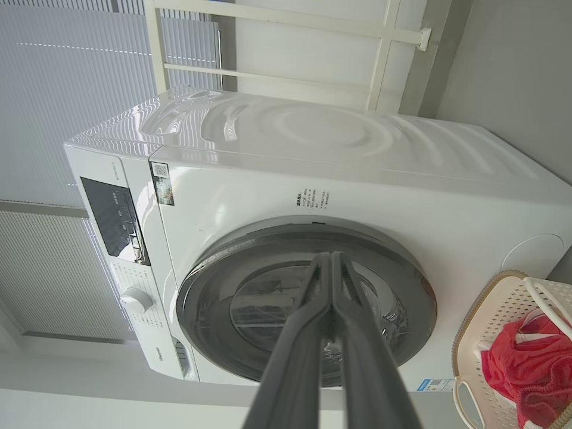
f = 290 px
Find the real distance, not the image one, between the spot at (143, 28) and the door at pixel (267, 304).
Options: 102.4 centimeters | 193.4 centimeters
102.4 centimeters

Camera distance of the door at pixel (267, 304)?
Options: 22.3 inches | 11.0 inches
22.3 inches

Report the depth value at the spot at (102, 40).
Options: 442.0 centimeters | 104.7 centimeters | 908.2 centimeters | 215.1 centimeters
104.7 centimeters

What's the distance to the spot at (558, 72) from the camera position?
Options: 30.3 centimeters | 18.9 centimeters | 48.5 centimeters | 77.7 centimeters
48.5 centimeters

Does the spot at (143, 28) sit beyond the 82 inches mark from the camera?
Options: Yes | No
No

